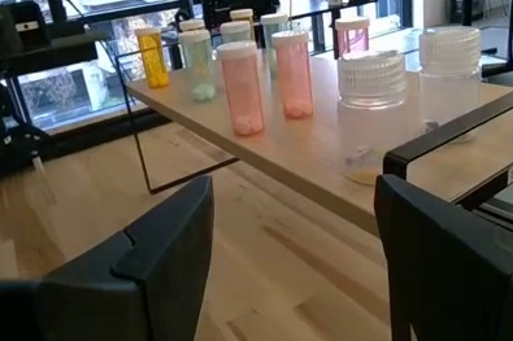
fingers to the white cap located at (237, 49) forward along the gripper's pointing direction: 0.178 metres
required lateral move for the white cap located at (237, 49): Left
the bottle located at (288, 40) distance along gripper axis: 0.193 metres
